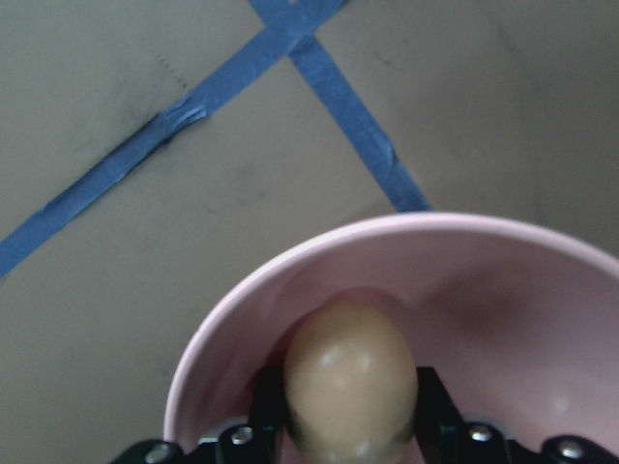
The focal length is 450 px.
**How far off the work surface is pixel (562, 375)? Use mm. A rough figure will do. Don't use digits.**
Twenty millimetres.

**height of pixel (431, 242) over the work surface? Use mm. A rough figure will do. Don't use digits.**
Twenty millimetres.

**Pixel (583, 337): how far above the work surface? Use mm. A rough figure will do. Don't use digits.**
Twenty-nine millimetres.

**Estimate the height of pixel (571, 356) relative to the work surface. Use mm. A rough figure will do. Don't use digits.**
Twenty-three millimetres.

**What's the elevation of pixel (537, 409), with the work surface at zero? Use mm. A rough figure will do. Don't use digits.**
Fifteen millimetres.

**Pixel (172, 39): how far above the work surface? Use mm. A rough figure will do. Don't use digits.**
Zero millimetres.

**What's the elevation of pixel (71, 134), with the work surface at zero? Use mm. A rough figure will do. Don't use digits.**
Zero millimetres.

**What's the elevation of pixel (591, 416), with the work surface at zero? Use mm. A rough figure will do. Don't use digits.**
Twenty-eight millimetres.

